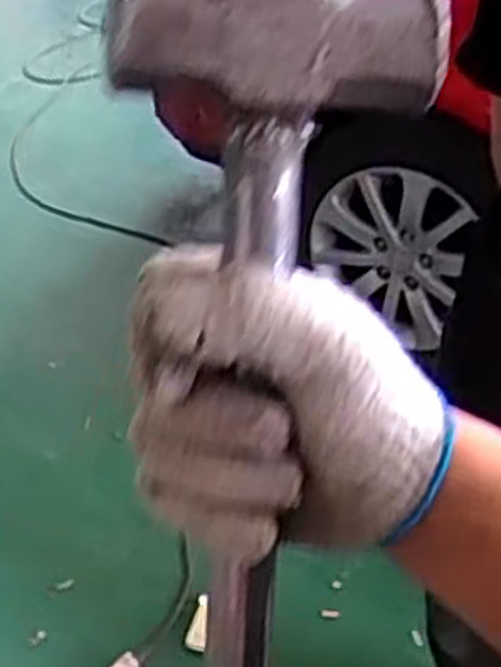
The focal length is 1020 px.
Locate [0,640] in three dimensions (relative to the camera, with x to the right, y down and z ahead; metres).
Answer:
(-0.446, 0.548, 1.752)

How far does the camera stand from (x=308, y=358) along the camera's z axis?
1.108 feet

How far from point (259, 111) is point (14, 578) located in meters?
1.65

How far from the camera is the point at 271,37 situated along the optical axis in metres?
0.32

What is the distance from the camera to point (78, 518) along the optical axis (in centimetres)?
195.0

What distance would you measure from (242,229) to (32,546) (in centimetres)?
163.9

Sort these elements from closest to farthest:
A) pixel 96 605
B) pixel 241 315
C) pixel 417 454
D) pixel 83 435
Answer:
1. pixel 241 315
2. pixel 417 454
3. pixel 96 605
4. pixel 83 435

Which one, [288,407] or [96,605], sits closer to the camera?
[288,407]

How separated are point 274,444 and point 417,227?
1.90 m

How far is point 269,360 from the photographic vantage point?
0.34 m

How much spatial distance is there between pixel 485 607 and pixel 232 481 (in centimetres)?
13.7

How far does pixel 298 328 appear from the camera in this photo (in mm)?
335

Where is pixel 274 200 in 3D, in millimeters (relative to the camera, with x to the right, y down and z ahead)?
(8, -44, 347)

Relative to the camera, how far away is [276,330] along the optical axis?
33.3 centimetres

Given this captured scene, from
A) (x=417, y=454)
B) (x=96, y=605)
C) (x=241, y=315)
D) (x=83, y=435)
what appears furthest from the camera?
(x=83, y=435)

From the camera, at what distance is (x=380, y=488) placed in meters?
0.36

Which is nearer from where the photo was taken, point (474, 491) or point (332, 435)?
point (332, 435)

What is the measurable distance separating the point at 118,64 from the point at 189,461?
0.13m

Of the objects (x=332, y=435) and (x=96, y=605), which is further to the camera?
(x=96, y=605)

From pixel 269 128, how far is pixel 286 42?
28 mm

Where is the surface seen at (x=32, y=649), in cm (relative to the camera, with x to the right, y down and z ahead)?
(-39.0, 56.5, 176.0)

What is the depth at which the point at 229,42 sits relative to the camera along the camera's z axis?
32.1 cm

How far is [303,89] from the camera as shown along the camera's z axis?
0.33 m
